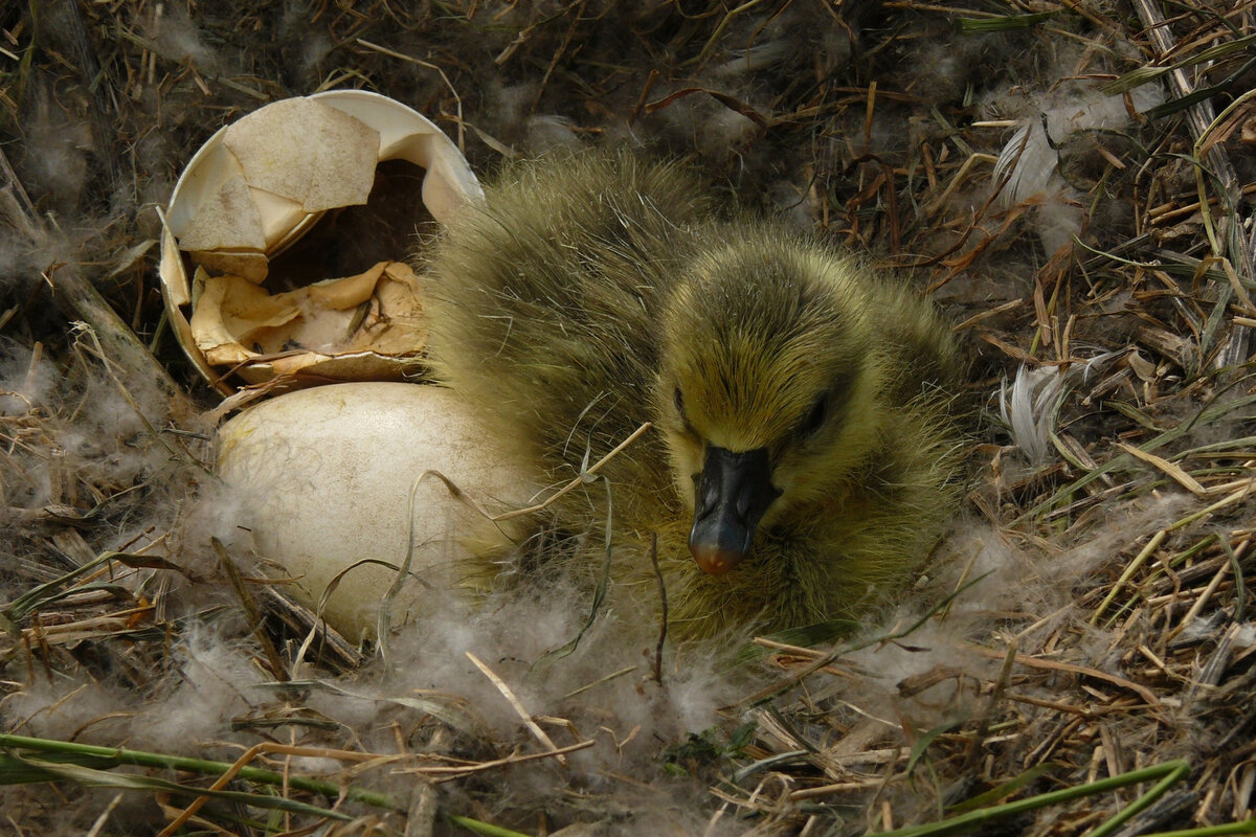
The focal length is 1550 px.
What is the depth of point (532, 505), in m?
0.31
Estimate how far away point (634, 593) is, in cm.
30.6
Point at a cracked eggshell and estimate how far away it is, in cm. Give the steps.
Location: (283, 208)
Edge pixels: (205, 377), (394, 100)
Apparent size = √((394 − 205)² + (377 − 100)²) = 335 px
Actual size ≈ 7.5 cm
Depth = focal length × actual size / apparent size = 1550 × 7.5 / 335 = 34.7 cm
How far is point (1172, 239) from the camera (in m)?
0.32
